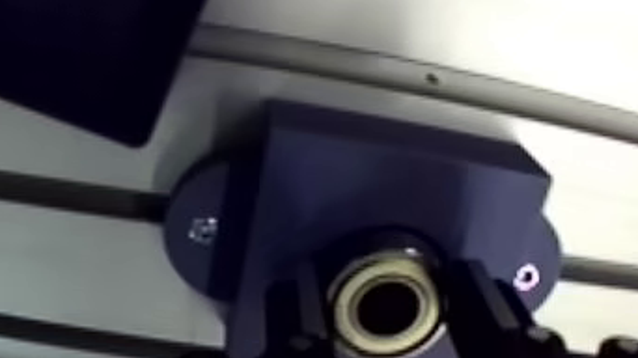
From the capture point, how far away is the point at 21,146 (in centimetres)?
18.9

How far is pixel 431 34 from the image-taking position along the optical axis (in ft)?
0.615

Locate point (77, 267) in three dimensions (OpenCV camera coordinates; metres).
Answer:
(-0.072, 0.026, 0.205)

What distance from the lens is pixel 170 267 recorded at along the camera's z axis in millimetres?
208

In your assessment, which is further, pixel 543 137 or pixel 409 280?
pixel 543 137

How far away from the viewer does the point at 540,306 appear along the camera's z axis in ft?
0.702

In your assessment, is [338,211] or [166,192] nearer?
[338,211]

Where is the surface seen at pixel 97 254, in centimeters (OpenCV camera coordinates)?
(-6.5, 2.2, 20.5)

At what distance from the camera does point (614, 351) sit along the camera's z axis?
0.429 feet

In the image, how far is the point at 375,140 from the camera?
0.575 feet

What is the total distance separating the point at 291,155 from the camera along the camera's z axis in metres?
0.171

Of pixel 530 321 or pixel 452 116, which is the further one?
pixel 452 116

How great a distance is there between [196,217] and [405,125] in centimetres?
6.1

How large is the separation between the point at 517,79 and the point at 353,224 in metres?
0.063

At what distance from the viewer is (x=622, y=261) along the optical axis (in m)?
0.225

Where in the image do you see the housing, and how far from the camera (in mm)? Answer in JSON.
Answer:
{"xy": [398, 183], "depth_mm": 177}

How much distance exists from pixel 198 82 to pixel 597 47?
0.113m

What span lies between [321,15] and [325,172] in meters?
0.042
